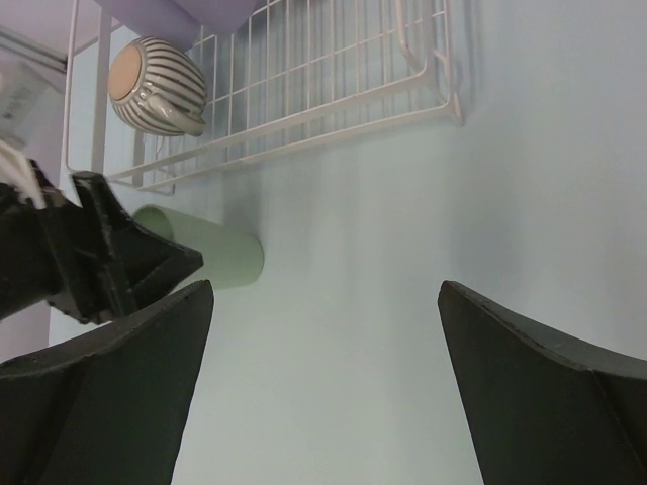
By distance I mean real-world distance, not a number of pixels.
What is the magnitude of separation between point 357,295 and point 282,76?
26.1 centimetres

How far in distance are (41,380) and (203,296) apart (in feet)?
0.257

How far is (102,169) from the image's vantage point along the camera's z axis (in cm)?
46.0

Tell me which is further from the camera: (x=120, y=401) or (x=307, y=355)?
(x=307, y=355)

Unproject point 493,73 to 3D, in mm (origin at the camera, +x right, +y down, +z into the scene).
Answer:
(136, -140, 320)

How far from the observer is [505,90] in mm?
314

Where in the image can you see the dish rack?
(333, 72)

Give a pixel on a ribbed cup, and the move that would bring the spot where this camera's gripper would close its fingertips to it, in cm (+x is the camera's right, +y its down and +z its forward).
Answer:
(156, 72), offset (-17.2, -19.0, 24.5)

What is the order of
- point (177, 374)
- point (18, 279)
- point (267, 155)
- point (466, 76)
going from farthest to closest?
point (267, 155)
point (466, 76)
point (18, 279)
point (177, 374)

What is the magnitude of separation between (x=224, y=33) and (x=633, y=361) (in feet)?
1.577

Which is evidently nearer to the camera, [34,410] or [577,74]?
[34,410]

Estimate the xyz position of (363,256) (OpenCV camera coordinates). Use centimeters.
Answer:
(3.3, 1.1, 37.2)

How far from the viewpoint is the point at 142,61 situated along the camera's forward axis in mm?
396

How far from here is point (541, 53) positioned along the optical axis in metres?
0.302

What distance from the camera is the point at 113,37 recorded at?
26.17 inches

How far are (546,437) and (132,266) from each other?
253mm

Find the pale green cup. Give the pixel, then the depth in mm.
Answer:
(232,256), 394 mm

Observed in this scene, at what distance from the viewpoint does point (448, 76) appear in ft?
1.090

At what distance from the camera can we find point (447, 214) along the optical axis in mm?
332

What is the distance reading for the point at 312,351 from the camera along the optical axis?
393 millimetres
